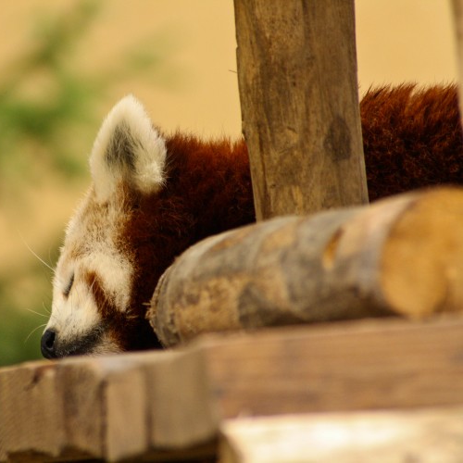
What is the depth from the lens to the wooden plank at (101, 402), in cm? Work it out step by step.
Opposite edges: (110, 356), (110, 461)
Actual size parallel to the image plane ≈ 5.8 cm
Apparent size = 461 − 356 = 105 px
Focal length ≈ 8130 px
Distance from the camera = focal length × actual size ÷ apparent size = 8130 × 5.8 ÷ 105 = 449.1 cm
